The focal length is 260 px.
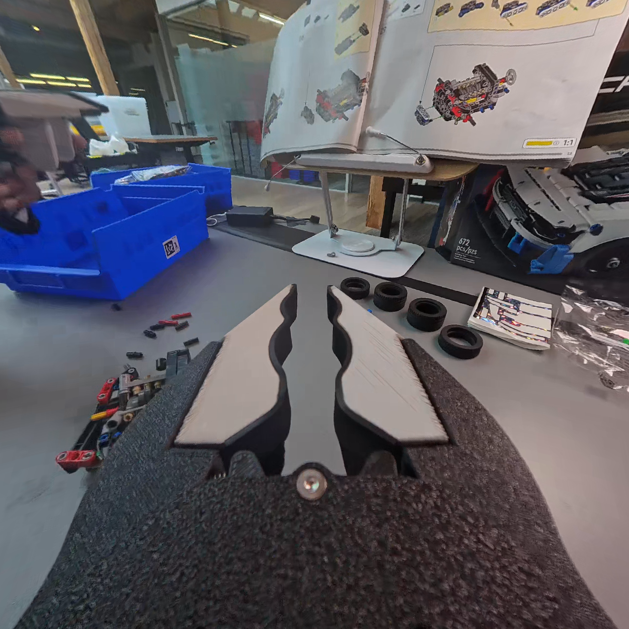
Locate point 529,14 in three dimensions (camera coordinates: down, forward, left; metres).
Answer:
(-0.330, 0.290, -0.237)

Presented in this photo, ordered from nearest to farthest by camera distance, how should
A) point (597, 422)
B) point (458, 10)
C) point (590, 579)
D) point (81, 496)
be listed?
point (590, 579)
point (81, 496)
point (597, 422)
point (458, 10)

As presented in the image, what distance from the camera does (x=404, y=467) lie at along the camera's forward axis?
6.2 centimetres

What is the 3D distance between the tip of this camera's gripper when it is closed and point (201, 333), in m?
0.218

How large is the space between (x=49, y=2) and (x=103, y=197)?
778.8 centimetres

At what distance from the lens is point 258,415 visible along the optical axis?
0.069 m

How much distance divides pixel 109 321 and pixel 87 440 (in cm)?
19.4

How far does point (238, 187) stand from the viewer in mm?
4561

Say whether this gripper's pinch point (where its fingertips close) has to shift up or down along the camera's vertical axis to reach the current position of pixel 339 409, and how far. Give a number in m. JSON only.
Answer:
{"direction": "down", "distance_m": 0.041}

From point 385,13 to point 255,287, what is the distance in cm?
40.6

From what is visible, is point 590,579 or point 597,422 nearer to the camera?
point 590,579

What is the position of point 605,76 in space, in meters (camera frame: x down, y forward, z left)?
(-0.253, 0.280, -0.309)

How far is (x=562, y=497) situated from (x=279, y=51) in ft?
2.131

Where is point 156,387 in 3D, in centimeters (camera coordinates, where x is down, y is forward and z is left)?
(6.0, 21.8, 13.1)

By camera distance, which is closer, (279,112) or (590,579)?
(590,579)

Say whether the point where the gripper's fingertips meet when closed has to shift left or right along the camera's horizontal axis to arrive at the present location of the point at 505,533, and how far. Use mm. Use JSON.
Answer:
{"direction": "right", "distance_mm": 35}

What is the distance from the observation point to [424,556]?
0.140 ft

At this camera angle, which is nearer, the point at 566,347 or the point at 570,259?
the point at 566,347

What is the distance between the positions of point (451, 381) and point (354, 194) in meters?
4.351

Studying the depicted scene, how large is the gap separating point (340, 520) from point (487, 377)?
273mm

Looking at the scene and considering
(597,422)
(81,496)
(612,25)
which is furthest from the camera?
(612,25)

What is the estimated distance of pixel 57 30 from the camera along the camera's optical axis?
4.740m

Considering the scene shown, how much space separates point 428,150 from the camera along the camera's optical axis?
341 millimetres

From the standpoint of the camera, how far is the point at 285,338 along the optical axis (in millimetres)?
103

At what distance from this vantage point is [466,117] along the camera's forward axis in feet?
1.060

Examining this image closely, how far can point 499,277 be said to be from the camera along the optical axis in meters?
0.425

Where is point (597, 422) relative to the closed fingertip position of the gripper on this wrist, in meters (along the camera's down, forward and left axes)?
(0.105, 0.067, -0.236)
